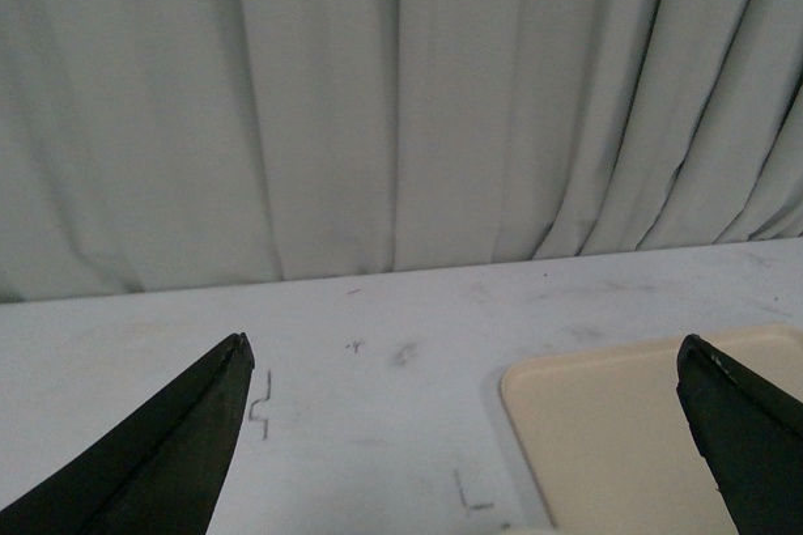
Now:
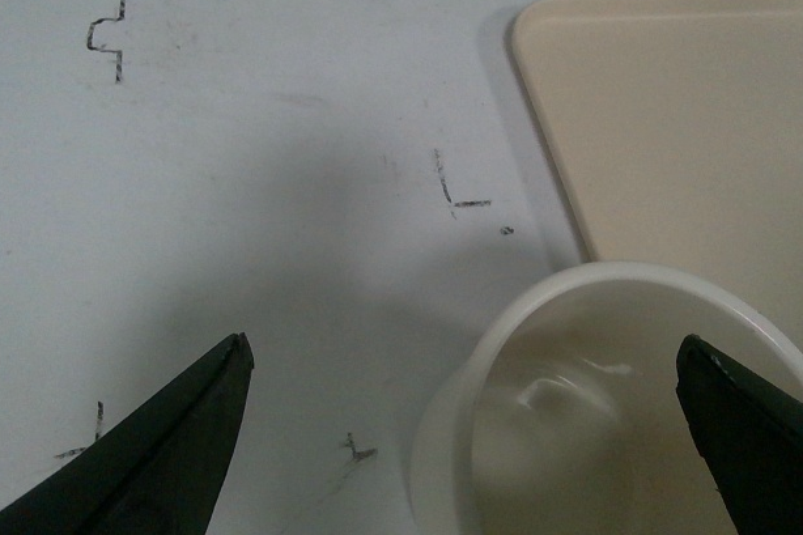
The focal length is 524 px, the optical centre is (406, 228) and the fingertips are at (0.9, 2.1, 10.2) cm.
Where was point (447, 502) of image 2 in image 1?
out of view
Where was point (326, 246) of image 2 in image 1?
out of view
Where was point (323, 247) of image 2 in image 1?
out of view
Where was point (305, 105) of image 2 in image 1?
[372, 445]
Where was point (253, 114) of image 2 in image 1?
[341, 454]
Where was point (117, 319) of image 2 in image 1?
out of view
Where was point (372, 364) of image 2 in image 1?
out of view
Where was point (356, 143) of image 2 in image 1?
[404, 469]
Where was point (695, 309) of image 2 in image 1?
out of view
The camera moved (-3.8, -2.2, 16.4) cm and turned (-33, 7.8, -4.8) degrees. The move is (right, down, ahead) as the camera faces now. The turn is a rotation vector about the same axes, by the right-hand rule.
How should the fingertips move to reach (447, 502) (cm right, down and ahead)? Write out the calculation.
In image 1: out of view, so can't triangulate
Depth ≈ 10.4 cm
Right of the camera = (x - centre x) * depth / focal length = (447 - 406) * 10.4 / 524 = 0.8 cm
Down from the camera = (y - centre y) * depth / focal length = (502 - 228) * 10.4 / 524 = 5.4 cm
Offset = (right, down, depth) - fingertips = (0.8, 5.4, 10.4) - (0.9, 2.1, 10.2) = (-0.1, 3.3, 0.2) cm
Would the fingertips close on that exact spot? no
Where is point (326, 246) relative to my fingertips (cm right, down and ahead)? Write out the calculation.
In image 1: out of view, so can't triangulate
Depth ≈ 20.7 cm
Right of the camera = (x - centre x) * depth / focal length = (326 - 406) * 20.7 / 524 = -3.2 cm
Down from the camera = (y - centre y) * depth / focal length = (246 - 228) * 20.7 / 524 = 0.7 cm
Offset = (right, down, depth) - fingertips = (-3.2, 0.7, 20.7) - (0.9, 2.1, 10.2) = (-4.1, -1.4, 10.5) cm
Would the fingertips close on that exact spot? no
